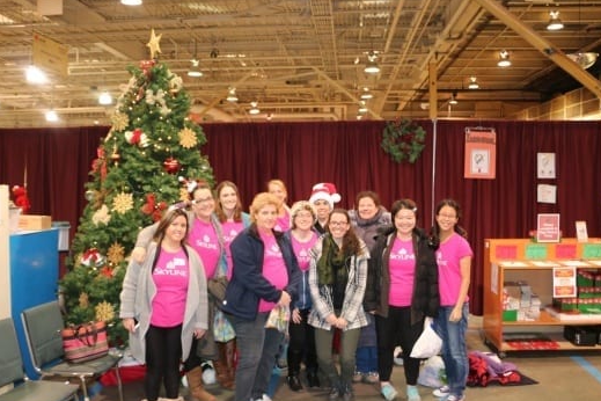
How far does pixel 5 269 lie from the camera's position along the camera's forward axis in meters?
3.94

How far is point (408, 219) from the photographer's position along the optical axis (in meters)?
4.04

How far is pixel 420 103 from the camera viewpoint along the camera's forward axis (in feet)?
58.0

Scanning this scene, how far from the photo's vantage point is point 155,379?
11.9 feet

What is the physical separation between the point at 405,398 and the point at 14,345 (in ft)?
8.91

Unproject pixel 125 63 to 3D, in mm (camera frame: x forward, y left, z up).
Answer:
(11533, 3540, 2778)

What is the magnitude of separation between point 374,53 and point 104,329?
6.59m

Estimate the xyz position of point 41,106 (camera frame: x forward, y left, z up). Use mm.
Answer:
(17622, 8013, 2916)

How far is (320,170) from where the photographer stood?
6365mm

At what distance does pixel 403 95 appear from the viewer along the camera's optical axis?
15896 millimetres

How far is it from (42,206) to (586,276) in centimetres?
592

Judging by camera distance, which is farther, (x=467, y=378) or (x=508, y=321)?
(x=508, y=321)

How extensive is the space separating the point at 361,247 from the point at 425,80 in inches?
376

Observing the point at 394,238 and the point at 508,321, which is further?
the point at 508,321

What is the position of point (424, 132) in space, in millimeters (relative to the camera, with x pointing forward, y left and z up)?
(6121, -1338, 731)

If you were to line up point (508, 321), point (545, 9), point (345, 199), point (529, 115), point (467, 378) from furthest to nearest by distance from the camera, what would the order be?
point (529, 115)
point (545, 9)
point (345, 199)
point (508, 321)
point (467, 378)

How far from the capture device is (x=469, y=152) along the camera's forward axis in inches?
243

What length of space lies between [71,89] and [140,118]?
11.3 metres

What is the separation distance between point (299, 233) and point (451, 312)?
1.23 m

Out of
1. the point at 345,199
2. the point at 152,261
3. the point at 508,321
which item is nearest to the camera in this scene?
the point at 152,261

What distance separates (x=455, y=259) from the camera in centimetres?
411

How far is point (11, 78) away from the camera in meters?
13.2
